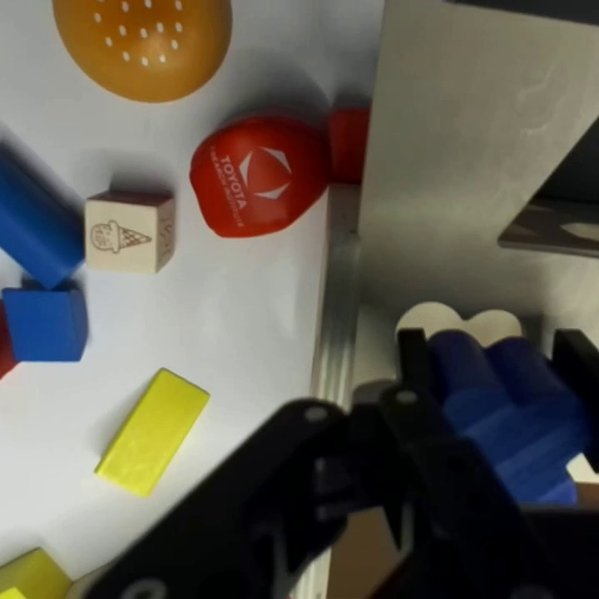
Q: How far should the jaws open to grab the yellow block seen at (150, 438), in cm?
A: roughly 2.9 centimetres
Q: If you measured the yellow block seen at (150, 438) with a tape, what would you get along its longest side, in cm?
A: Roughly 5.9 centimetres.
Q: In this picture, how far from the camera is the yellow block seen at (150, 438), in cm?
A: 30.4 centimetres or so.
